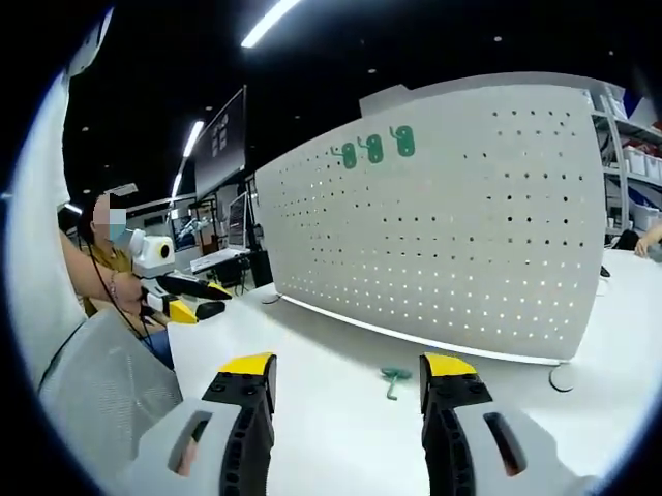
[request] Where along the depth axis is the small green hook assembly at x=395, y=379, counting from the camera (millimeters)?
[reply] 256 mm
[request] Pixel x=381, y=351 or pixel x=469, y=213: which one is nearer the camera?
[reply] pixel x=469, y=213
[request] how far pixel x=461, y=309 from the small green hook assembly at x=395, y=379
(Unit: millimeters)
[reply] 135 mm
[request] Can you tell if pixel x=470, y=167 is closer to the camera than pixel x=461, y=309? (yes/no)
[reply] yes
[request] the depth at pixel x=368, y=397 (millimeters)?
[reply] 238 mm
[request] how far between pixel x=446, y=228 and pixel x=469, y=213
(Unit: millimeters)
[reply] 38 mm
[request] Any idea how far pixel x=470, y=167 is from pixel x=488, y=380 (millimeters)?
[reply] 279 mm
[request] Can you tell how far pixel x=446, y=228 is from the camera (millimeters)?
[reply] 263 mm
